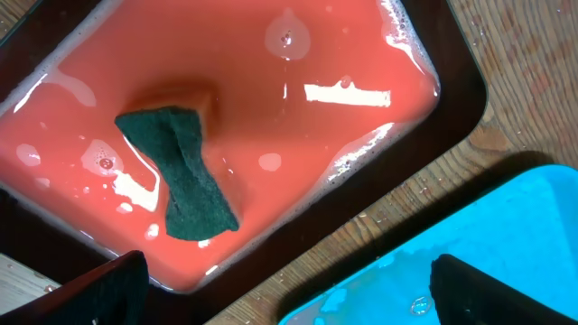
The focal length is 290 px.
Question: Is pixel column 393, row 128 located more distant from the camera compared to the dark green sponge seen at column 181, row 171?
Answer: yes

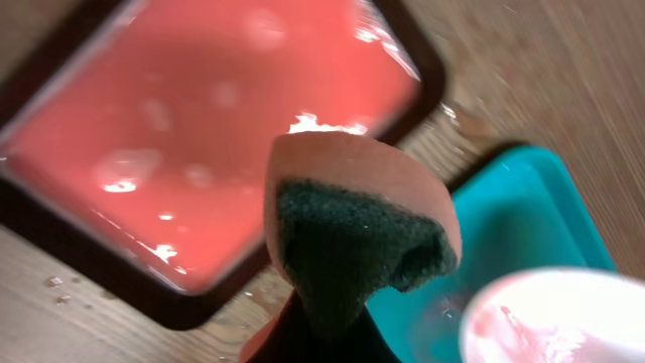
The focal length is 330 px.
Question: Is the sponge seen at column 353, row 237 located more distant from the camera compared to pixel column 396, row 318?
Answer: no

